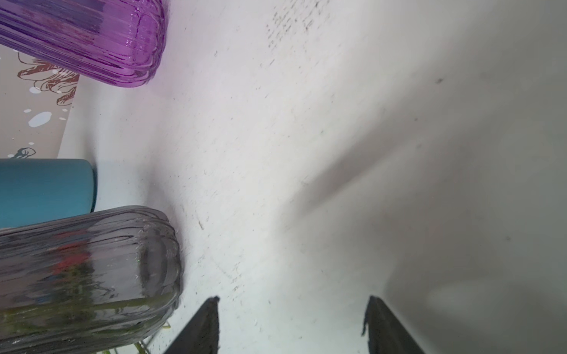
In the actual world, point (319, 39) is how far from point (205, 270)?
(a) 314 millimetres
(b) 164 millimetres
b
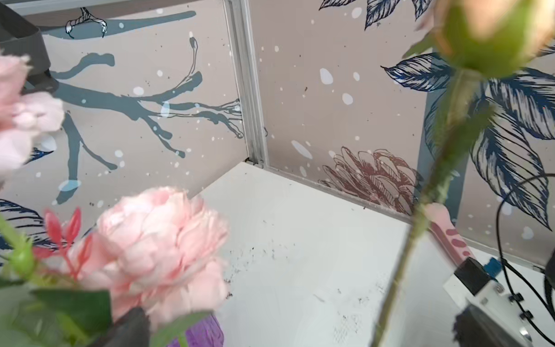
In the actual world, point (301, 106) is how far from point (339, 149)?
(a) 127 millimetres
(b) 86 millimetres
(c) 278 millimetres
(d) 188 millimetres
a
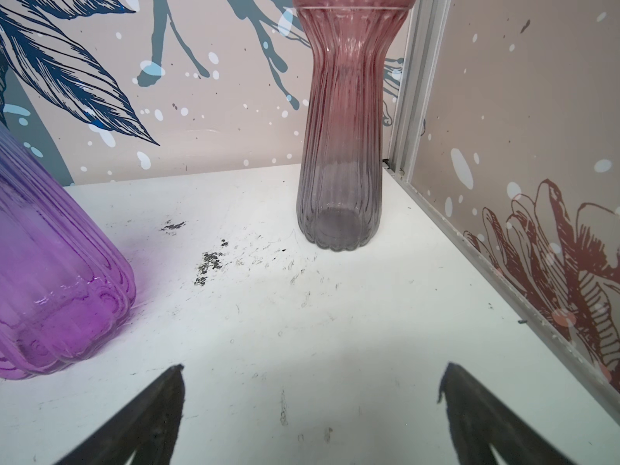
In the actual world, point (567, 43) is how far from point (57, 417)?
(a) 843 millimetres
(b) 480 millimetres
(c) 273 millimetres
b
